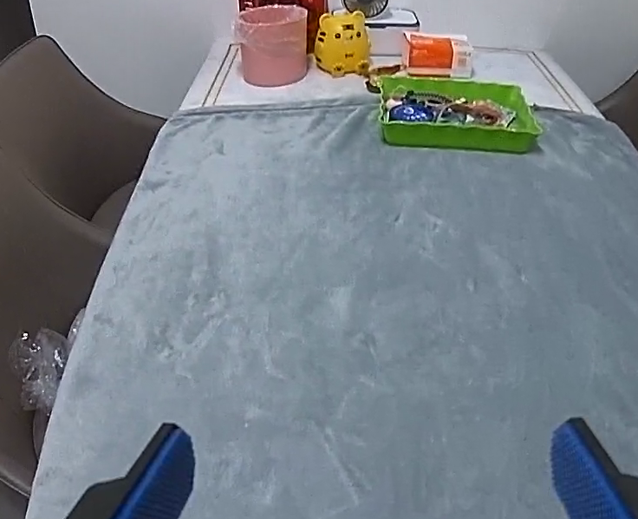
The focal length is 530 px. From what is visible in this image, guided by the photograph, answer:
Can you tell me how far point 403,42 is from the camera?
40.78 inches

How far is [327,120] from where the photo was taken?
851 millimetres

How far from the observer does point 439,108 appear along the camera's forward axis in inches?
31.39

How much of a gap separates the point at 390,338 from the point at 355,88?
1.940 ft

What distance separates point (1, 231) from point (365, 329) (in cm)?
59.8

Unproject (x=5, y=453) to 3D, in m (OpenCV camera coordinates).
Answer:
(-0.457, 0.265, 0.631)

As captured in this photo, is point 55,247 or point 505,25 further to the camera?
point 505,25

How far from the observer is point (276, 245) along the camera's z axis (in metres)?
0.629

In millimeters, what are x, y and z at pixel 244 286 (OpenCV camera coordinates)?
(-81, 29, 580)

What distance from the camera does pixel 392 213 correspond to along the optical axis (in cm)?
66.6

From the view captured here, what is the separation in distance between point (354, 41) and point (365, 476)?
821 millimetres

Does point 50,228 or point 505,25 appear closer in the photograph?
point 50,228

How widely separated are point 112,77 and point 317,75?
566 mm

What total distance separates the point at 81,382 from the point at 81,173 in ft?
2.351

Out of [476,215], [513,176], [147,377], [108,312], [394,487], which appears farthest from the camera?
[513,176]

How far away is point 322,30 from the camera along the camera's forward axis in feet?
3.196

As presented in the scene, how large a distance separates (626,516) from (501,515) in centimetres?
35.6

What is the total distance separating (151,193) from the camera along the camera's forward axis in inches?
28.40

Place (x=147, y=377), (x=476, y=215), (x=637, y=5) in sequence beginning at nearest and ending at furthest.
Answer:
(x=147, y=377), (x=476, y=215), (x=637, y=5)

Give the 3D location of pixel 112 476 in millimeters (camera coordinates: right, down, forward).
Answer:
(-186, 186, 417)

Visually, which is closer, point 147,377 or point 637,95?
point 147,377

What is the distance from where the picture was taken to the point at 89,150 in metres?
1.109

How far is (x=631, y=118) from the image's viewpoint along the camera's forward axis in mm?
1153
